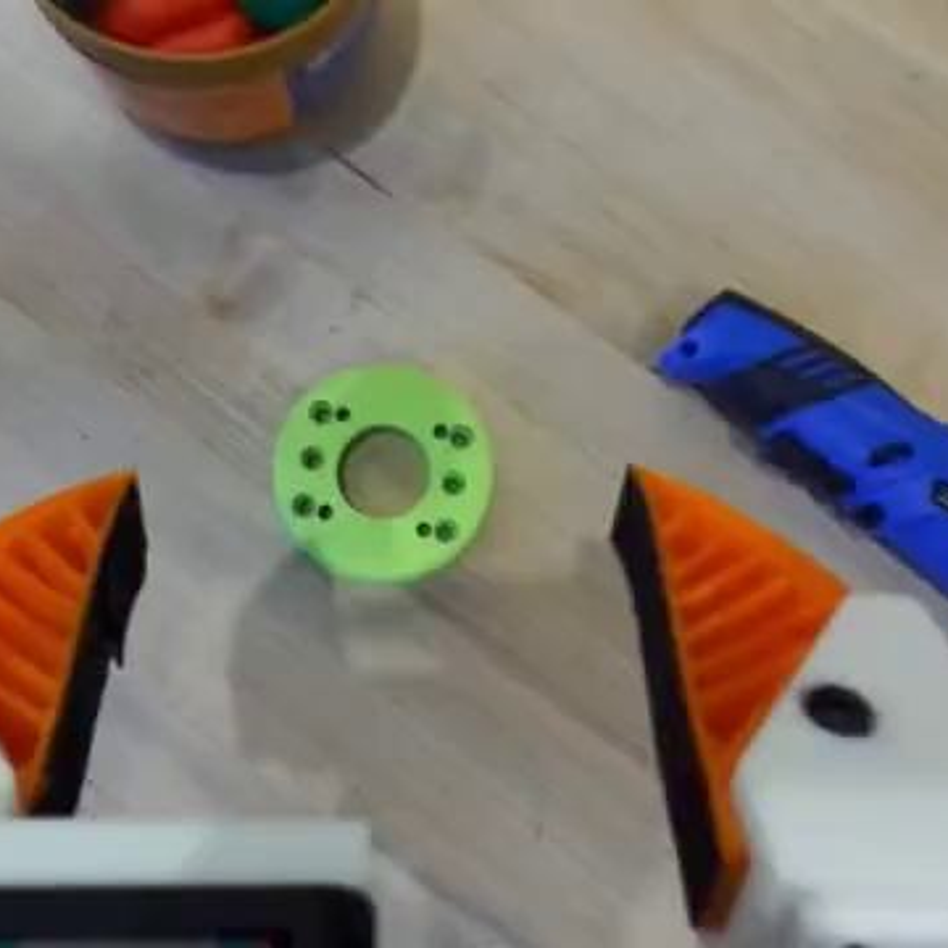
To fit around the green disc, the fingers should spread 3.4 inches.
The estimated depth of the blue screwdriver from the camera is 14.4 inches.
